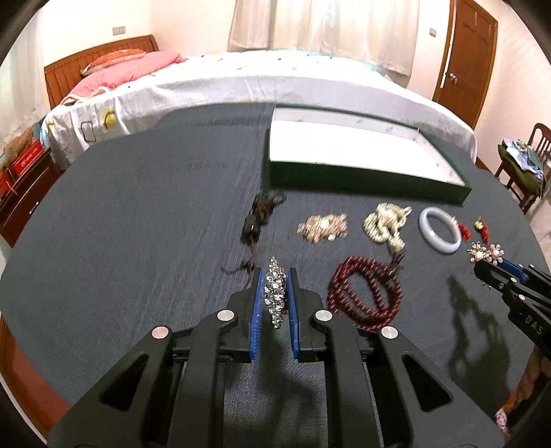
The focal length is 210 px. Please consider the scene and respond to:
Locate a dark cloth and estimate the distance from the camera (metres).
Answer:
[137,207], 0.220 metres

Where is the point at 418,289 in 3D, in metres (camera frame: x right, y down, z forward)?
(0.136, 0.064, 0.162)

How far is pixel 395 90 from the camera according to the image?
48.9cm

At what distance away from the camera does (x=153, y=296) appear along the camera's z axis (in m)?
0.15

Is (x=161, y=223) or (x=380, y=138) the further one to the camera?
(x=380, y=138)

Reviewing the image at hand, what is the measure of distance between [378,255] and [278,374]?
0.461 feet

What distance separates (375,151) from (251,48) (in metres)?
1.79

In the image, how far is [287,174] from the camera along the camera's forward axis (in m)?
0.24

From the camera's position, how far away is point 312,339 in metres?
0.07

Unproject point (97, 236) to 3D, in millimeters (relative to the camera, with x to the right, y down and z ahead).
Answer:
(-213, 17, 187)

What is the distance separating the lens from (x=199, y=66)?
777 millimetres

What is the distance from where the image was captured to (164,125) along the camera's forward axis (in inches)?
16.43

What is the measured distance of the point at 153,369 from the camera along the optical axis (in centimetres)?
4.3

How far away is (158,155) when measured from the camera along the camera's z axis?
0.973 ft

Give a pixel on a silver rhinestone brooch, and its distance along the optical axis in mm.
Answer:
(274,292), 115 mm

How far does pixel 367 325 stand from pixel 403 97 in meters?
0.64

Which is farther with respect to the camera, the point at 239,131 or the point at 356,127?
the point at 356,127

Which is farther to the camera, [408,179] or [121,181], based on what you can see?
[121,181]

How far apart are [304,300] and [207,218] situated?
15.4cm
